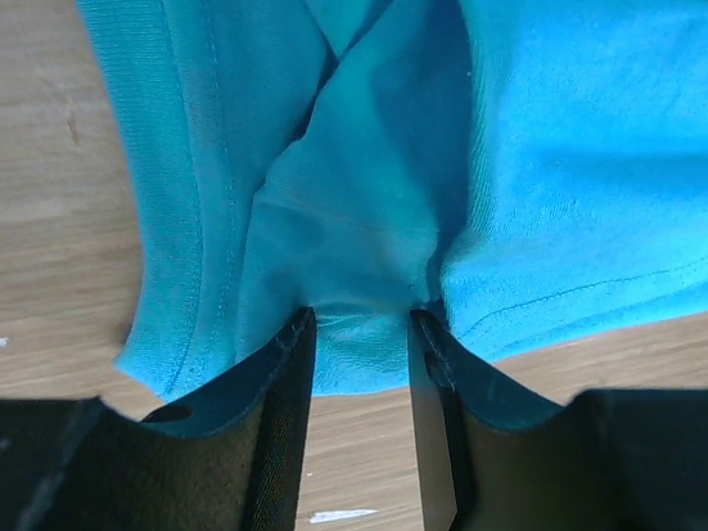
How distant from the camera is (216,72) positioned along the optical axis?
10.1cm

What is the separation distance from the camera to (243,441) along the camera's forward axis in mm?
63

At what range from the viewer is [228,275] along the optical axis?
13.3 centimetres

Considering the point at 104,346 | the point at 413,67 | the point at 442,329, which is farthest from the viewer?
the point at 104,346

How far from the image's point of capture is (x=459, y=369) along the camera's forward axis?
96 mm

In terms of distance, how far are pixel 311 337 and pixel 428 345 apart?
3.5cm

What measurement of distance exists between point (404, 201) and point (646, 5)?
6.5 centimetres

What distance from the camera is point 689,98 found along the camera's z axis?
0.358ft

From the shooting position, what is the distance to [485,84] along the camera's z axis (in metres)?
0.099

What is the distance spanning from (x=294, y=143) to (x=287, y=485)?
0.230 ft

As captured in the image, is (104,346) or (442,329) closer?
(442,329)

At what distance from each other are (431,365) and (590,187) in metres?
0.060

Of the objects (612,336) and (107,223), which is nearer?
(107,223)

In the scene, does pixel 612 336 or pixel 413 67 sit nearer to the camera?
pixel 413 67

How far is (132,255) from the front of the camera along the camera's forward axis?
4.99 inches

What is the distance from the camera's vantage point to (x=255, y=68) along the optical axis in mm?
102

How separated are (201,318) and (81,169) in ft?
0.161

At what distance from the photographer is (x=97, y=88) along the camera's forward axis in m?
0.098

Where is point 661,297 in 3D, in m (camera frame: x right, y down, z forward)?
(0.107, 0.011, 0.170)

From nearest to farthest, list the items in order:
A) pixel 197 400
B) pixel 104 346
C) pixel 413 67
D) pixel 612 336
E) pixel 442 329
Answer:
pixel 197 400 < pixel 413 67 < pixel 442 329 < pixel 104 346 < pixel 612 336

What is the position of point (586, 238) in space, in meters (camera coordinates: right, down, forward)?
(0.061, -0.007, 0.128)

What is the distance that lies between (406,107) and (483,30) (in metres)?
0.023

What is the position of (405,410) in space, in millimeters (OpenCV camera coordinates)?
(21, 58, 204)
